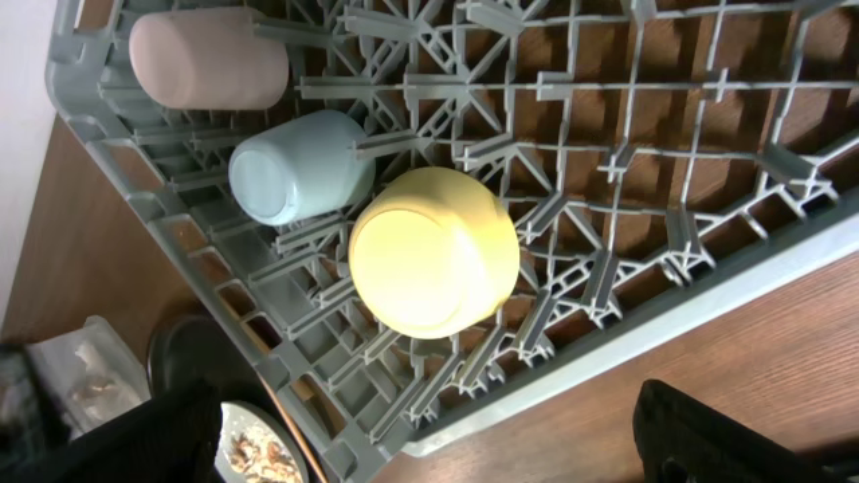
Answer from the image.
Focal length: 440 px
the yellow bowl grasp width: 112 mm
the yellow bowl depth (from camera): 260 mm
